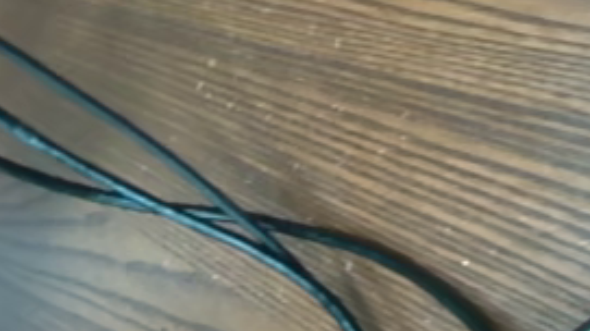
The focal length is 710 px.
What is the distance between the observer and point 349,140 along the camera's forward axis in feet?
0.718

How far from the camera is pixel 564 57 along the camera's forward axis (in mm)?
168

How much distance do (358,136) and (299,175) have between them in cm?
2.9

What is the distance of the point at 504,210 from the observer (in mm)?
180

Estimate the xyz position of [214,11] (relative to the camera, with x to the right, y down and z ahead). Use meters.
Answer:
(-0.030, -0.057, 0.269)

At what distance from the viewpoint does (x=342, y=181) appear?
0.221 m

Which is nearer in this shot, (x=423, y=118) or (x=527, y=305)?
(x=527, y=305)

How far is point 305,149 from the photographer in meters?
0.233

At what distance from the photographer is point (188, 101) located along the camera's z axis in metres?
0.281

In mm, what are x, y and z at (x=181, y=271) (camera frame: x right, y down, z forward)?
(-45, 42, 285)

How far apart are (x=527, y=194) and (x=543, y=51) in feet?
0.118

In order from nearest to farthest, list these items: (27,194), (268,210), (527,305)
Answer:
(527,305) < (268,210) < (27,194)

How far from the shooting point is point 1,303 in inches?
16.44

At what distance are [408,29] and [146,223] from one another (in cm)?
15.2

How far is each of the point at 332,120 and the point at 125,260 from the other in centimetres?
13.8

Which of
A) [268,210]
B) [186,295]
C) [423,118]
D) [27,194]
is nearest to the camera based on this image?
[423,118]

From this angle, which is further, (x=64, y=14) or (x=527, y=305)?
(x=64, y=14)

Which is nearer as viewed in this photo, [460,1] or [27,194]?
[460,1]

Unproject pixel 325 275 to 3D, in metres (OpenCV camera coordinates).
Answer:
(0.010, 0.035, 0.227)

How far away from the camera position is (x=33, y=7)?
0.383 metres

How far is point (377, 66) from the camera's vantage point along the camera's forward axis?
21.1 cm

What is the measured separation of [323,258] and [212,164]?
0.216ft
